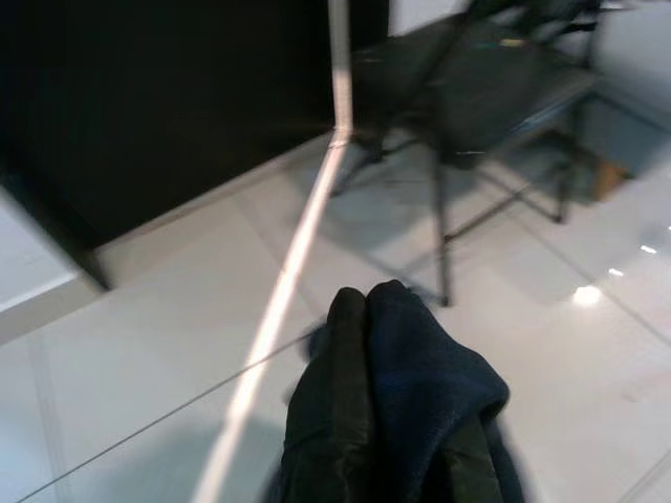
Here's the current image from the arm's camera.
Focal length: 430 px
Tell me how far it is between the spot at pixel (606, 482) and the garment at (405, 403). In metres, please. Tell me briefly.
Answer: About 0.874 meters apart.
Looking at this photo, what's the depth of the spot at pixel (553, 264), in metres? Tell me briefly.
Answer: 0.971 meters, roughly.
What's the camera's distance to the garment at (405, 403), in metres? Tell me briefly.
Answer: I'd estimate 0.069 meters.
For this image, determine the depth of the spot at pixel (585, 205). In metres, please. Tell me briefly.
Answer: It's 1.072 meters away.
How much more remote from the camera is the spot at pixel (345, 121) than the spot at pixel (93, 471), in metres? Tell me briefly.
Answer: It's 0.427 meters farther away.
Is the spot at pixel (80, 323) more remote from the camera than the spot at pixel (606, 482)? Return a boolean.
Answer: true
